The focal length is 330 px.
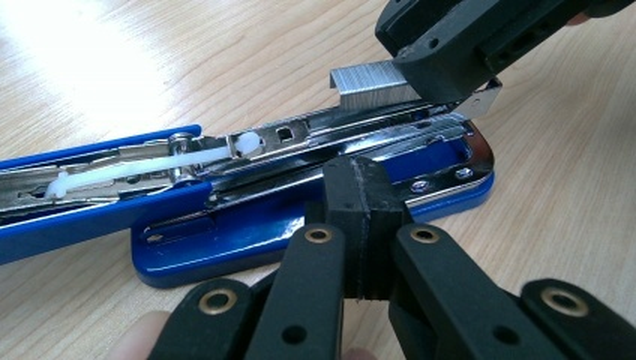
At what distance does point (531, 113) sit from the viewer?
156 millimetres

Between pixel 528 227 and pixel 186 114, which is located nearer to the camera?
pixel 528 227

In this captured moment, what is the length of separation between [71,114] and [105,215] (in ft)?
0.307

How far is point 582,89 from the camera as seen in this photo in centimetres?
16.7

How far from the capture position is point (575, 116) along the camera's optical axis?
0.156 m

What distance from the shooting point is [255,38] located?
0.185 metres

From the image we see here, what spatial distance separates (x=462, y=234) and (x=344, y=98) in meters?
0.067

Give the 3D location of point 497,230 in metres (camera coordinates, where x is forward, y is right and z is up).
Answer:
(0.122, 0.067, -0.019)

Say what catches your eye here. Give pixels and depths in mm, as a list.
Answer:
- white plastic pusher (143, 165): 93 mm

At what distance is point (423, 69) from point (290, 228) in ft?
0.209

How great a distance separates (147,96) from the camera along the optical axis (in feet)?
0.511

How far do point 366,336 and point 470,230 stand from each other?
56mm

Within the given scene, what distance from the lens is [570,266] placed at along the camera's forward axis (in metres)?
0.115

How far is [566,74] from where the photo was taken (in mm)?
173

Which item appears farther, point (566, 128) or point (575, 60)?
point (575, 60)

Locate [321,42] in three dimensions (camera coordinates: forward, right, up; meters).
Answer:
(0.184, 0.002, 0.078)

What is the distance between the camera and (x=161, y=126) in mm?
146

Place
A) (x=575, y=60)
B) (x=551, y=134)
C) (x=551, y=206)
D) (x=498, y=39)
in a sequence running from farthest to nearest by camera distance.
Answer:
(x=575, y=60), (x=551, y=134), (x=551, y=206), (x=498, y=39)
